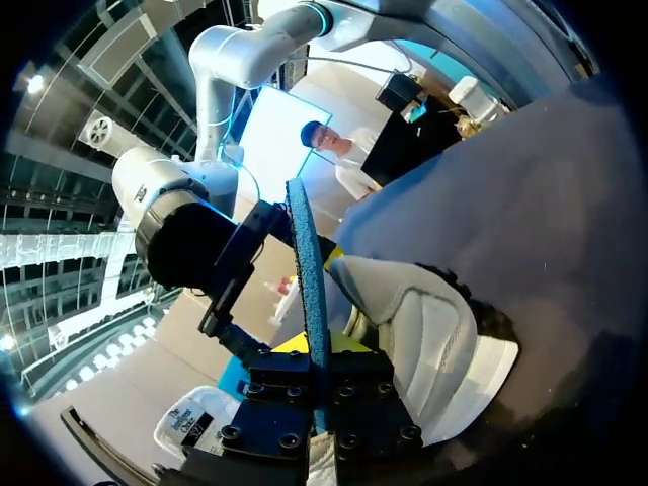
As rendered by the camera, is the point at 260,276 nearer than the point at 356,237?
No

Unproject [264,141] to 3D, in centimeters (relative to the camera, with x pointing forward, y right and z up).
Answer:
(167.0, -50.8, 93.7)

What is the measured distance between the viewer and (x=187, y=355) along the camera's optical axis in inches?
71.80

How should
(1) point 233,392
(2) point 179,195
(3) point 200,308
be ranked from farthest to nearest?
(3) point 200,308 → (1) point 233,392 → (2) point 179,195

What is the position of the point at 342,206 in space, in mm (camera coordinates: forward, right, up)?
(2134, 204, 422)

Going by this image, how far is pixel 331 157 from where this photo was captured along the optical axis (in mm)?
1994

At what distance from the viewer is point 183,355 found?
5.896 ft

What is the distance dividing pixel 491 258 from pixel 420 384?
0.430 feet

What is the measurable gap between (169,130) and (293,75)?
3560mm

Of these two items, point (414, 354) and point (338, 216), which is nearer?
point (414, 354)

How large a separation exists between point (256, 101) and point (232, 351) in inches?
74.98

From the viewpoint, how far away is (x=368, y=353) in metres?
0.084

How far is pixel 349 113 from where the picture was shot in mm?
2063

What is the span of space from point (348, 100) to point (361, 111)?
8.31 inches

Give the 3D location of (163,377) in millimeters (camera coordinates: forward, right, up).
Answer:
(1493, -1702, -1385)

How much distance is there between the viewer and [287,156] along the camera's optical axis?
172.9 cm

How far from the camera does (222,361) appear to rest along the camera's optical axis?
6.590 ft

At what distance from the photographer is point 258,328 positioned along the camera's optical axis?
8.132 ft

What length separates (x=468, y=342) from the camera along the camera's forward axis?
0.083m

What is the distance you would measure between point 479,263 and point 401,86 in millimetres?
2399

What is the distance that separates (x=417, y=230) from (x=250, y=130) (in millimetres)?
1837

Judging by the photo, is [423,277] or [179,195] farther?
[179,195]

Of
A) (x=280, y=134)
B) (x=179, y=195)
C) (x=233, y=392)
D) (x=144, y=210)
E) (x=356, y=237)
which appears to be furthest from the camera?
(x=280, y=134)
